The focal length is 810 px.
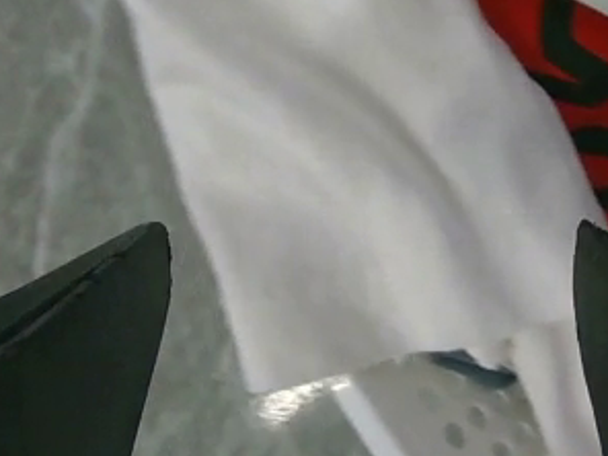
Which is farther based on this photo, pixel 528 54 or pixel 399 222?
pixel 399 222

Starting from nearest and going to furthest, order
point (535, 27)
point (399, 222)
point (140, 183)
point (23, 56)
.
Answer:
point (535, 27), point (399, 222), point (140, 183), point (23, 56)

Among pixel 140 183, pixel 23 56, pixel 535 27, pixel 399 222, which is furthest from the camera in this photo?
pixel 23 56

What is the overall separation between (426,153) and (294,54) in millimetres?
38

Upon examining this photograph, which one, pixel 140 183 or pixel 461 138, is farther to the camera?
pixel 140 183

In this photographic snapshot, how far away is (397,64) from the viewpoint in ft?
0.566

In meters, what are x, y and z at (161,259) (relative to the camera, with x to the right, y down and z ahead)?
(-0.025, 0.005, 0.149)

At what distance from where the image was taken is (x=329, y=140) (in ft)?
0.631

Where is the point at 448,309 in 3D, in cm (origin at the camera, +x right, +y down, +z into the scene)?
(3.6, 2.0, 20.0)

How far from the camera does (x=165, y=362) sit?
35.8cm

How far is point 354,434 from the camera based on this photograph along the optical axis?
31.5cm

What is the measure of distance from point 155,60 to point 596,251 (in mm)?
118

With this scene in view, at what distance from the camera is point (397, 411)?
0.209 m

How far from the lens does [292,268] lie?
205 millimetres

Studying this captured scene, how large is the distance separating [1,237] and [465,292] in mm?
272

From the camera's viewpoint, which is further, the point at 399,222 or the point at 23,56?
the point at 23,56

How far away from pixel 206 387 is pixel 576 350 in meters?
0.183

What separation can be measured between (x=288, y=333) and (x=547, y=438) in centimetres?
7.6

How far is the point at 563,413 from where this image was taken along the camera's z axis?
8.36 inches

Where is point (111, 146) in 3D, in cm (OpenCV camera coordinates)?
(-8.2, -3.5, 35.7)

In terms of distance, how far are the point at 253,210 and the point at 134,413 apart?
0.254 feet

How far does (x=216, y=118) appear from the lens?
0.200 metres

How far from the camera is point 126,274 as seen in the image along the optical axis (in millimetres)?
130
